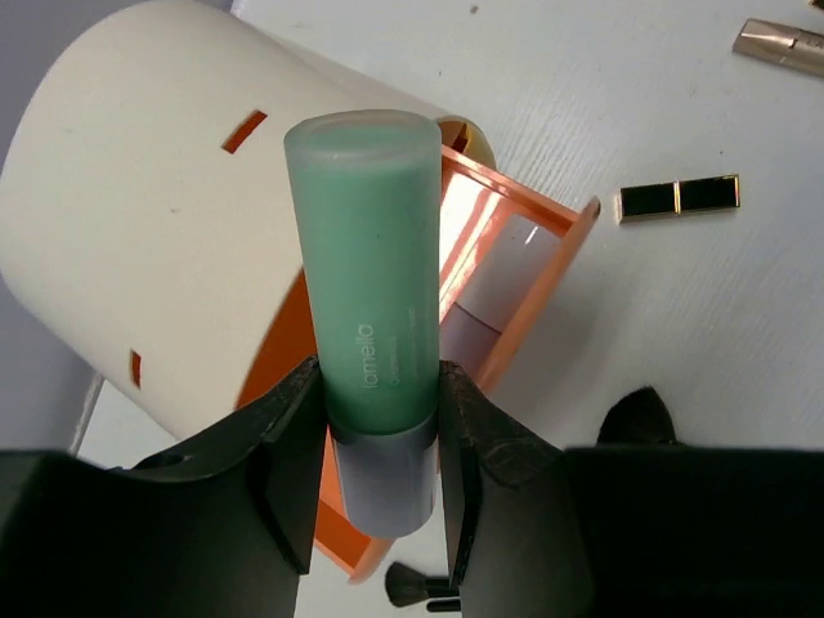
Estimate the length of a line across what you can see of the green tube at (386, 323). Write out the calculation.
Real size ≈ 2.9 cm
Endpoints: (313, 323), (438, 323)
Size in the image = 438 − 313 = 125 px
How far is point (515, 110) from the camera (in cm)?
40.2
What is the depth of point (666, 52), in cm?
36.6
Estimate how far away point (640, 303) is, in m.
0.376
